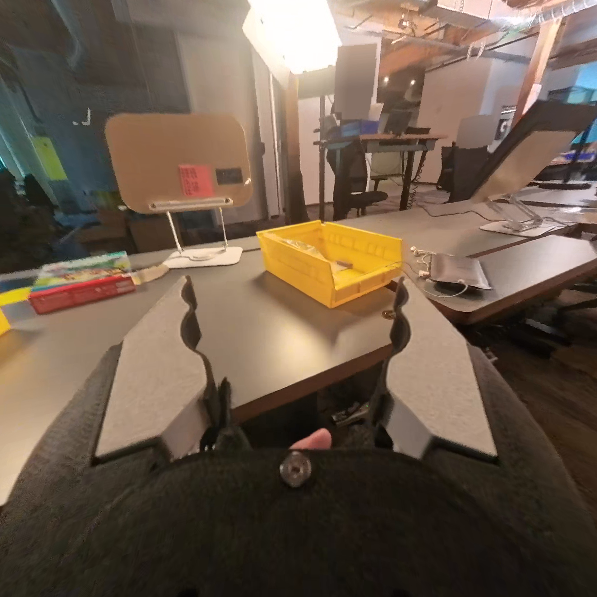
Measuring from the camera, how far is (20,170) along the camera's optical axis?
3427mm

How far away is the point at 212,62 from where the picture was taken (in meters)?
3.400

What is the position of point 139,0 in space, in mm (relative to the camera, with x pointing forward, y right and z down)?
(2695, -1714, -3206)

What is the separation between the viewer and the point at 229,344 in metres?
0.410

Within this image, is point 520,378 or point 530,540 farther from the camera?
point 520,378

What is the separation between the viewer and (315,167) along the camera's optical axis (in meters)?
4.443

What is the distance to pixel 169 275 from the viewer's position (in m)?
0.674

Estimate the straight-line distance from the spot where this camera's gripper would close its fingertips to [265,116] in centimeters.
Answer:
468.8

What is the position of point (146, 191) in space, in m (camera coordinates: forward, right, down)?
(0.666, -0.403, -0.284)

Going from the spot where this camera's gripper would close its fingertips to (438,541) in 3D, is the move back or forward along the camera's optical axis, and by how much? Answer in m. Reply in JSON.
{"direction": "back", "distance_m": 0.111}

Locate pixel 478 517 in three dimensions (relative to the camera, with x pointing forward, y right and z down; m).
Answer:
(0.044, 0.032, 0.039)

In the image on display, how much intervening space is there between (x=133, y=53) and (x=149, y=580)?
4886 millimetres

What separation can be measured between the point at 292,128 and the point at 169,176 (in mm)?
2758

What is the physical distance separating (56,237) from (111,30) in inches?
104.31

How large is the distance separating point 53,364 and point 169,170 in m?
0.529

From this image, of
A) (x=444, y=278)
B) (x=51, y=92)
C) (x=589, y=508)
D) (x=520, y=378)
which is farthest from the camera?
(x=51, y=92)

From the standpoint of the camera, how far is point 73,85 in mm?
3280

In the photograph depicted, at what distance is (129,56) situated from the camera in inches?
124.73

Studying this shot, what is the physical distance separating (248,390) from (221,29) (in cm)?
472.1

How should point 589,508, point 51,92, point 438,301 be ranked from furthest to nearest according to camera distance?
point 51,92
point 589,508
point 438,301

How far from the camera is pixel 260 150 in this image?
4072 mm

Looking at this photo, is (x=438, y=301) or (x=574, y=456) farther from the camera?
(x=574, y=456)

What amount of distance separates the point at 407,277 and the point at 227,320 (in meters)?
0.416

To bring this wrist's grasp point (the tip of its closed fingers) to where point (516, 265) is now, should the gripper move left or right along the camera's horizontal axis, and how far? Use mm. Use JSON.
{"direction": "right", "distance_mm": 537}

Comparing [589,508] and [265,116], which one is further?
[265,116]

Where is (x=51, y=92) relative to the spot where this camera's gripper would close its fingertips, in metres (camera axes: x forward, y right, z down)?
(3.088, -3.200, -2.646)

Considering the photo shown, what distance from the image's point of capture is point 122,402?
66 millimetres
